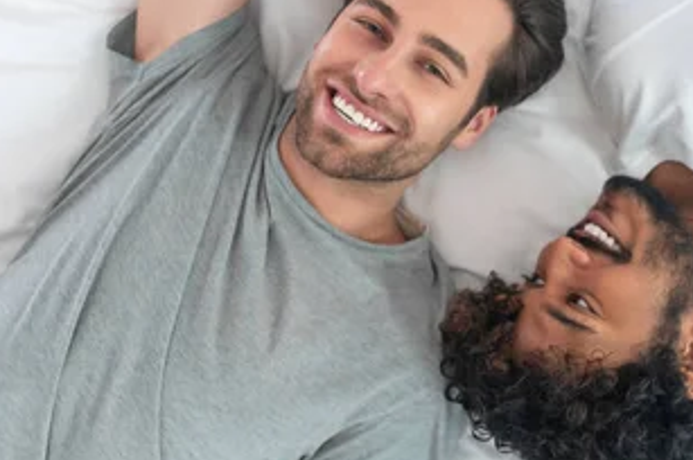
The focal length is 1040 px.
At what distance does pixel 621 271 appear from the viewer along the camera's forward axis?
1.06 meters

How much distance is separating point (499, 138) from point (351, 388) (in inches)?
15.2

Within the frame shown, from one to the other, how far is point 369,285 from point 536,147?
29cm

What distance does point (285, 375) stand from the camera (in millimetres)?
1153

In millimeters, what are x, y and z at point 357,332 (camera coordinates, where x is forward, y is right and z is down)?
(1169, 13, 115)

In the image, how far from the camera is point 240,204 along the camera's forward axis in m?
1.23

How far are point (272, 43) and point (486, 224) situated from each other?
1.20ft

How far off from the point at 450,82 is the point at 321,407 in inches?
15.1

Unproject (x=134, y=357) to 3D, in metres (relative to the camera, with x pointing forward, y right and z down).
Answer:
(1.16, -0.23, 0.14)

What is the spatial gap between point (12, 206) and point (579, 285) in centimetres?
71

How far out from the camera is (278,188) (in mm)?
1229

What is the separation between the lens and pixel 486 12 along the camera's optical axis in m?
1.16

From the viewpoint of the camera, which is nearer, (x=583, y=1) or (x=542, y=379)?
(x=542, y=379)

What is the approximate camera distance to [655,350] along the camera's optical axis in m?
1.07

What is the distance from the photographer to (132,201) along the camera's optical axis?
121 cm

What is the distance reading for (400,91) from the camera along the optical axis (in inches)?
44.1

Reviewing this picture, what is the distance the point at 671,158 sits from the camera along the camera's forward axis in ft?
4.00

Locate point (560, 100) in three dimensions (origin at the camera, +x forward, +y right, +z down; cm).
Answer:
(131, 27, -17)

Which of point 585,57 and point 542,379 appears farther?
point 585,57

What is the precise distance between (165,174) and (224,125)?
3.6 inches
